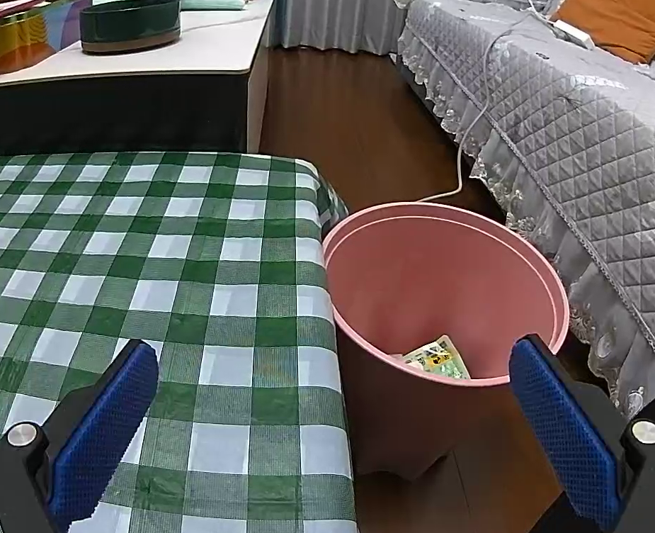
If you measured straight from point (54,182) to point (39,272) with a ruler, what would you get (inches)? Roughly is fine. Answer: 6 inches
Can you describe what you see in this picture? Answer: I see a room with a dark wooden floor, where my two blue-padded gripper fingers are in front of a table with a green and white checked cloth, a pink bin with a colourful packet in it, and a seat or bed with a grey quilted cover.
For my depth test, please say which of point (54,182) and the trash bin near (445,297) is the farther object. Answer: The trash bin near (445,297)
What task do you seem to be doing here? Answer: Probably throwing rubbish into a bin.
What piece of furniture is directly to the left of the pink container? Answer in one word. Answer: Table
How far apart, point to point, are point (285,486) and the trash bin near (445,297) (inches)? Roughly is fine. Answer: 15 inches
